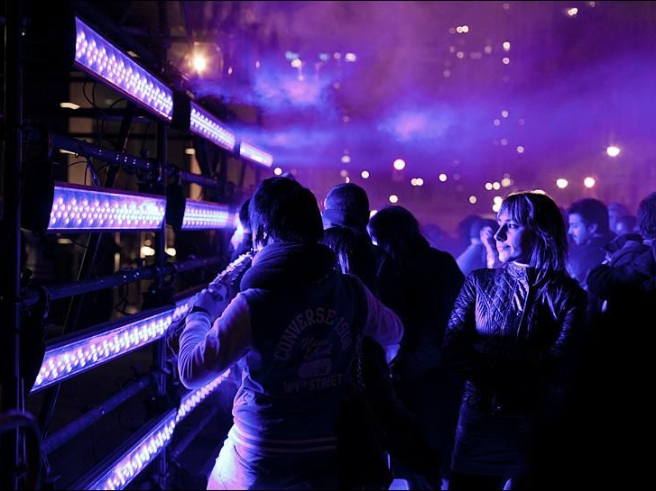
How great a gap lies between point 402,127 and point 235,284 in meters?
19.5

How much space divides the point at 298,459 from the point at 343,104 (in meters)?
13.6

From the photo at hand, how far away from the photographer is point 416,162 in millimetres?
29012

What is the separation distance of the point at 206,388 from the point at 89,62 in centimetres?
314

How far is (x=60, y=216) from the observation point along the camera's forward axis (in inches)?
106

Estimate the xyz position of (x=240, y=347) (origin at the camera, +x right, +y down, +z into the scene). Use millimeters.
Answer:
(-303, 353, 2053)

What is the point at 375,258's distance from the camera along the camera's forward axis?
13.0ft

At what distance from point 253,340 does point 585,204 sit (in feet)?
16.2

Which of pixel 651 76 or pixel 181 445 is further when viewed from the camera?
pixel 651 76

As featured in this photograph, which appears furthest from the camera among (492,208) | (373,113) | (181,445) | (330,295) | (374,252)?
(492,208)

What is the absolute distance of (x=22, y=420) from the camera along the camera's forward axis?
1704mm

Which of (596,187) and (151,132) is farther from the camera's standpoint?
(596,187)

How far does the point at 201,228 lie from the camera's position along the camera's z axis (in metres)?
5.49

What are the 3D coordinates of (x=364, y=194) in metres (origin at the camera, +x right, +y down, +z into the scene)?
(0.22, -0.31, 3.60)

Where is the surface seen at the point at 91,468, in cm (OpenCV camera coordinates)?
(-130, 123, 326)

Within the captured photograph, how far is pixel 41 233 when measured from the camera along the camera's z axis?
253cm

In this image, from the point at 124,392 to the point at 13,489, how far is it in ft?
4.55

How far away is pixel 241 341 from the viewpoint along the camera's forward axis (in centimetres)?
205

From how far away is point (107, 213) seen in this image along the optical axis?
323 centimetres

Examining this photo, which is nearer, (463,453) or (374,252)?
(463,453)

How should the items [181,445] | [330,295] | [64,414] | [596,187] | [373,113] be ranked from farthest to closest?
[596,187]
[373,113]
[64,414]
[181,445]
[330,295]

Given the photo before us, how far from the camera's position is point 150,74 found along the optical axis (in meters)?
3.83

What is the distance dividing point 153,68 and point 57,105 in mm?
867
